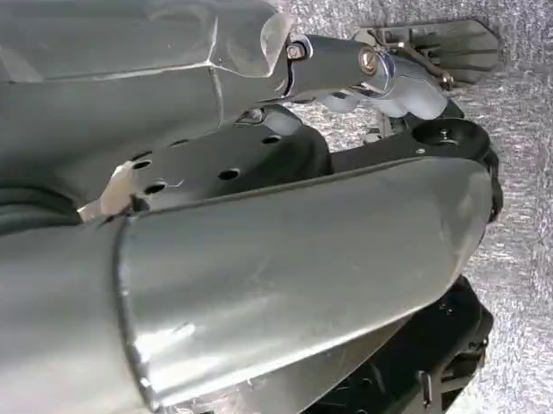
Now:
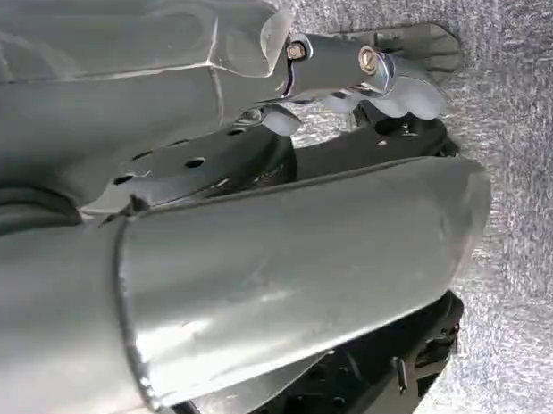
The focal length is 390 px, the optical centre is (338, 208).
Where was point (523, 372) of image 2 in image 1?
[546, 381]
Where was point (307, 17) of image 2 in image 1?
[340, 10]
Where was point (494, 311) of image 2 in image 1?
[518, 318]
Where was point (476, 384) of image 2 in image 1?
[495, 389]
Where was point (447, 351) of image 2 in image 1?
[474, 366]
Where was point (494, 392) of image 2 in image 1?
[513, 398]
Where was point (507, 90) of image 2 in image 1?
[547, 91]
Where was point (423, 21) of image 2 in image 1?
[461, 17]
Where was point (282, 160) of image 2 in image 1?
[322, 170]
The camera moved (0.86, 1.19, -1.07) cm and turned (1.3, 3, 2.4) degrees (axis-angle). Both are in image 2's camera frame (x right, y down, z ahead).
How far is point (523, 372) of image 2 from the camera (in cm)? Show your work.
In image 1: (546, 381)
Lens distortion: small
Corrected for the turn = (546, 381) rotated by (-1.3, -3, -2.4) degrees = (529, 379)
Disparity in y = 379 - 372 = 7 px, too small to triangulate
Estimated depth ≈ 94.2 cm
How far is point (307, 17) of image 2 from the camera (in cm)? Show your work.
In image 1: (340, 10)
Lens distortion: small
Corrected for the turn = (340, 10) rotated by (-1.3, -3, -2.4) degrees = (312, 21)
Disparity in x = 312 - 307 = 5 px, too small to triangulate
Estimated depth ≈ 65.1 cm
